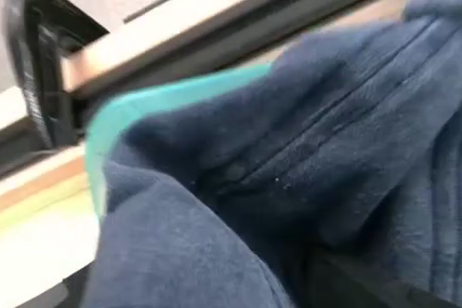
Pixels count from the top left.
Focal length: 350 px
Prompt: Compared with the jaws, is the hat at x=175, y=280 on the left or the right?
Response: left

Prompt: What tool-frame translation puts the tip on the cloth at x=208, y=248? No need to be exact.
Response: left 1 centimetre; up 2 centimetres; back 3 centimetres

Prompt: What distance separates the hat at x=175, y=280 from the camera? No need to be exact.
Response: about 7 centimetres

